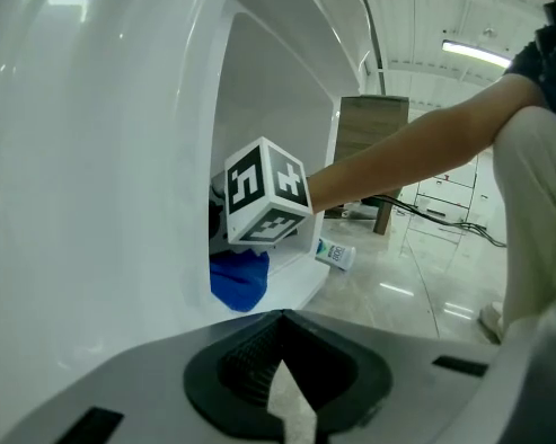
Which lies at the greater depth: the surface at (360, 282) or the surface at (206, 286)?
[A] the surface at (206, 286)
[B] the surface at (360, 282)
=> B
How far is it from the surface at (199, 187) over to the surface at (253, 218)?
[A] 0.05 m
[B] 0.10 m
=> A
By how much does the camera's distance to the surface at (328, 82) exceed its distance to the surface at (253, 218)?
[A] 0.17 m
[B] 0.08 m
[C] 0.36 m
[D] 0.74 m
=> B
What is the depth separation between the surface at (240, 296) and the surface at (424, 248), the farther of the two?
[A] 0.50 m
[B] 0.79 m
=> A
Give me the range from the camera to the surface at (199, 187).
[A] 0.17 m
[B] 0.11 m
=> B
